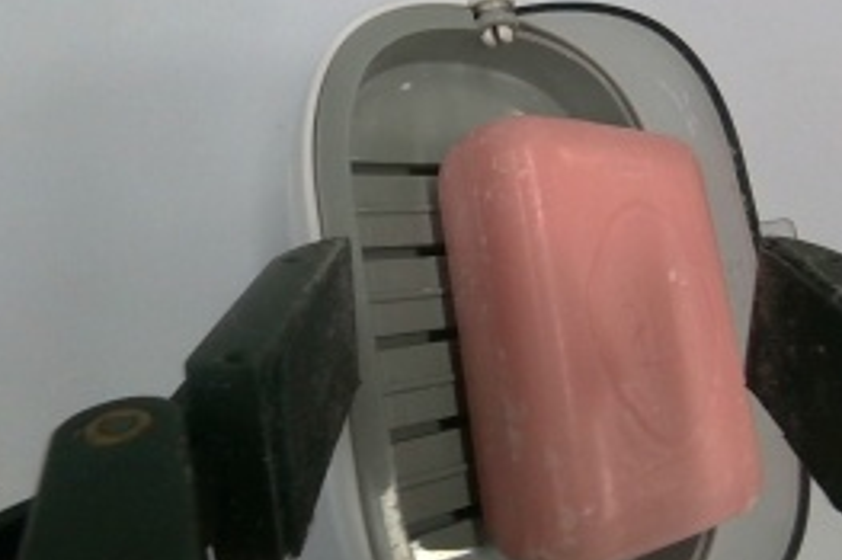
[request] Width of the pink soap greater than 10 centimetres? (yes/no)
[reply] no
[request] What's the overall length of the pink soap (cm)? A rough figure will do.
[reply] 7
[request] From the camera, how far is the pink soap (cm)? A rough figure will do.
[reply] 12
